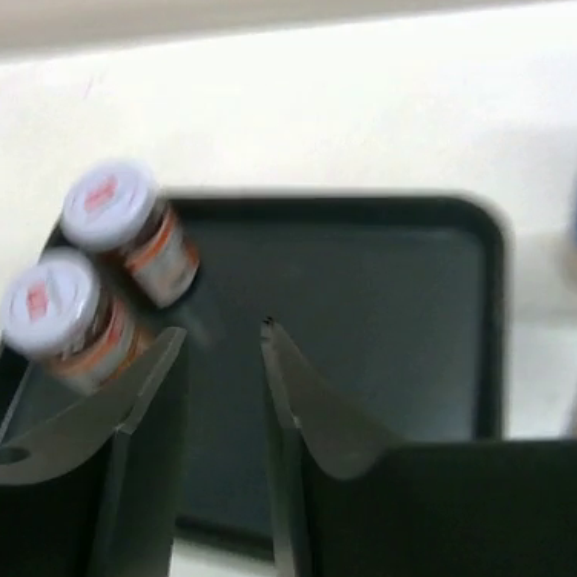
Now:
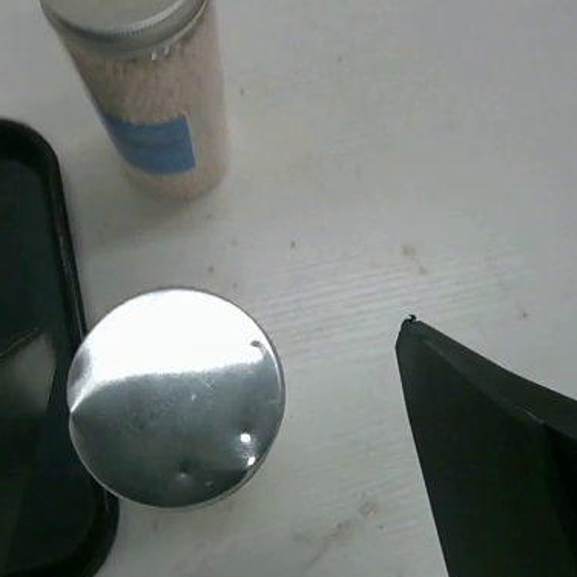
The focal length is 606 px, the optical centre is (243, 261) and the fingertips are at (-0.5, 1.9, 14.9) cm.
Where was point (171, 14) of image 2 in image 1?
out of view
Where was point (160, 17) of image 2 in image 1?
out of view
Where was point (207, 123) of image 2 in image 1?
out of view
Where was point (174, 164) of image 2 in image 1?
out of view
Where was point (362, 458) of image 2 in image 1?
out of view
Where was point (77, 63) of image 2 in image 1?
out of view
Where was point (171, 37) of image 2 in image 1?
out of view
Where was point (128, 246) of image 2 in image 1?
[550, 326]
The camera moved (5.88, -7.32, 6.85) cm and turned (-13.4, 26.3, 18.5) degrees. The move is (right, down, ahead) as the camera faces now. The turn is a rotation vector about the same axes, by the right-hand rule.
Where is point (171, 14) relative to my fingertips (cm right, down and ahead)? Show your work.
Match in image 1: out of view, so can't triangulate
Depth by eye ≈ 19.2 cm
Right of the camera = (x − centre x) × depth ÷ focal length = (171 − 243) × 19.2 ÷ 606 = -2.3 cm
Down from the camera = (y − centre y) × depth ÷ focal length = (14 − 261) × 19.2 ÷ 606 = -7.8 cm
From the fingertips = (right, down, depth) − fingertips = (-2.3, -7.8, 19.2) − (-0.5, 1.9, 14.9) = (-1.8, -9.7, 4.3) cm
Between the fingers? no
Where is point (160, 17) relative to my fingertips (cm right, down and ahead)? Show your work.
Match in image 1: out of view, so can't triangulate
Depth by eye ≈ 19.1 cm
Right of the camera = (x − centre x) × depth ÷ focal length = (160 − 243) × 19.1 ÷ 606 = -2.6 cm
Down from the camera = (y − centre y) × depth ÷ focal length = (17 − 261) × 19.1 ÷ 606 = -7.7 cm
From the fingertips = (right, down, depth) − fingertips = (-2.6, -7.7, 19.1) − (-0.5, 1.9, 14.9) = (-2.1, -9.6, 4.2) cm
Between the fingers? no
